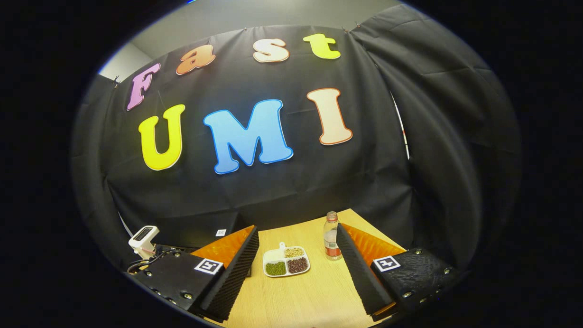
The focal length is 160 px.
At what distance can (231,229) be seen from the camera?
41.4cm

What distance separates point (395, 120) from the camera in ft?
2.154

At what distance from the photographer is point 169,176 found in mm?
550

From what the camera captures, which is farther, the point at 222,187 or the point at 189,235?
the point at 222,187

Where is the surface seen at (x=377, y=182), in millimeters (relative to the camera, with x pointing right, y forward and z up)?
(455, 705, -111)

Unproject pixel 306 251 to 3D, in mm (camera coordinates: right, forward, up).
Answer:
(55, 479, -370)

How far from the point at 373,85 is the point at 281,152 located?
647 millimetres

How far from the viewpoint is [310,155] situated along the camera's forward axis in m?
0.665

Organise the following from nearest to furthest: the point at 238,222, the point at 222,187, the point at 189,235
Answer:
the point at 189,235 → the point at 238,222 → the point at 222,187

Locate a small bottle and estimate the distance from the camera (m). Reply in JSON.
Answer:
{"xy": [330, 239], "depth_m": 0.377}

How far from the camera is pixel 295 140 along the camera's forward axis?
2.120 feet

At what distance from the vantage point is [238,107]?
1.919 feet

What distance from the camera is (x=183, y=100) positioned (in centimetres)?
52.1

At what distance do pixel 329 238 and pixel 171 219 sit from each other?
0.729 meters

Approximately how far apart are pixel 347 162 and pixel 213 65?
34.60 inches

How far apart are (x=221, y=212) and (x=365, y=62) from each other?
3.900 ft

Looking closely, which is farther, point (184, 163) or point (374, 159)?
point (374, 159)

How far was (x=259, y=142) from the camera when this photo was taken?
62.3 centimetres
